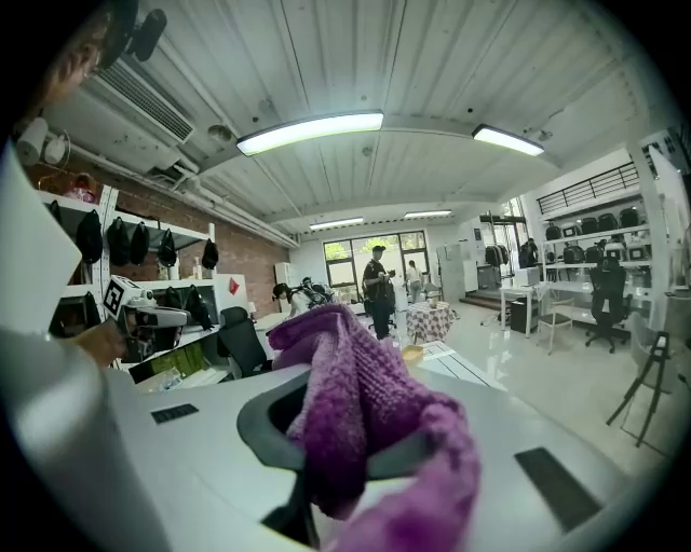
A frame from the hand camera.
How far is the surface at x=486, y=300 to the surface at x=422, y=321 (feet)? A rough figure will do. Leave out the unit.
12
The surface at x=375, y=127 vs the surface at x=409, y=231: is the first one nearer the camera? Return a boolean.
true
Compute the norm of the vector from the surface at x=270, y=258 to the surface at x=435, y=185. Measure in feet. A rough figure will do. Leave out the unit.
15
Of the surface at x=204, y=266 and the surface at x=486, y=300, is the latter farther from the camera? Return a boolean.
true
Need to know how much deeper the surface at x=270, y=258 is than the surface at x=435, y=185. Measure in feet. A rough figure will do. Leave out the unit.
4
